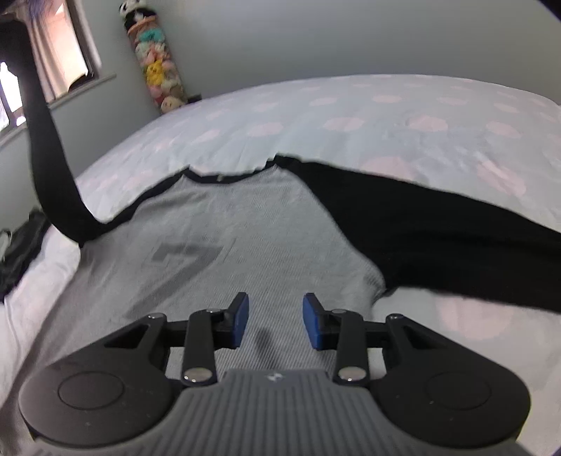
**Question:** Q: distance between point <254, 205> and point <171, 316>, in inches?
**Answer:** 5.9 in.

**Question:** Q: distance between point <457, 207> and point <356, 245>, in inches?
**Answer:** 4.4 in.

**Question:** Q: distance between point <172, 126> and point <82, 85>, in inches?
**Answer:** 51.9 in.

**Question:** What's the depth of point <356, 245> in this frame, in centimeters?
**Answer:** 20.8 cm.

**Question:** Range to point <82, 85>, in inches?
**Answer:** 48.4 in.

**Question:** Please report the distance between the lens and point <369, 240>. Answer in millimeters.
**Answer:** 207 mm.

